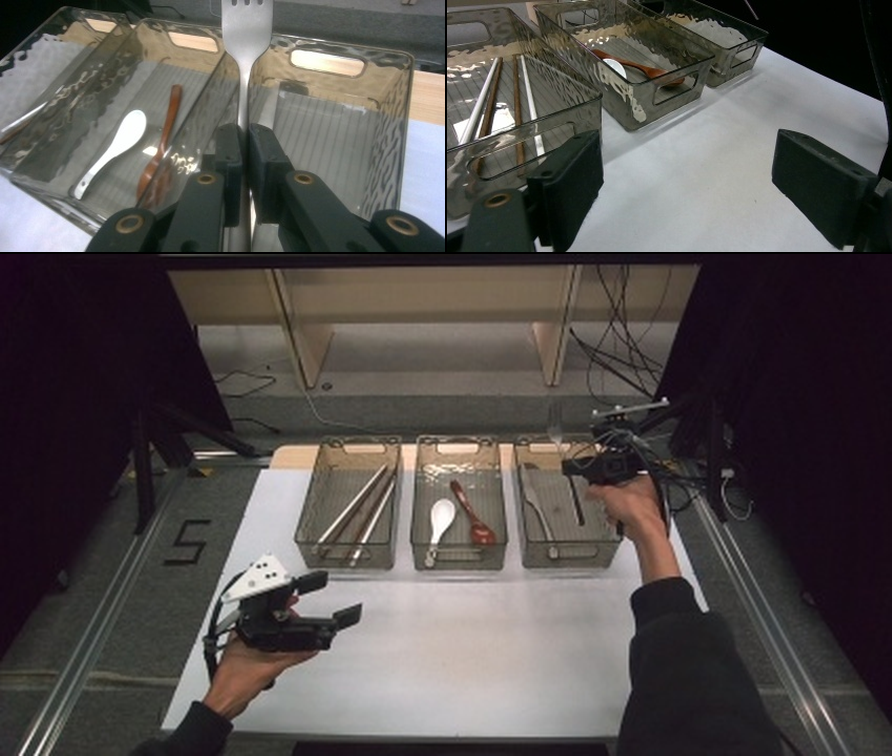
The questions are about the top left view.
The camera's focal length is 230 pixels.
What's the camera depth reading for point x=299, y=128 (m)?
0.282 m
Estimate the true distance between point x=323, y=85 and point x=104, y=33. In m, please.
0.391 m
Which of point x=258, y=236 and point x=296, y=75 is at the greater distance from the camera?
point x=296, y=75
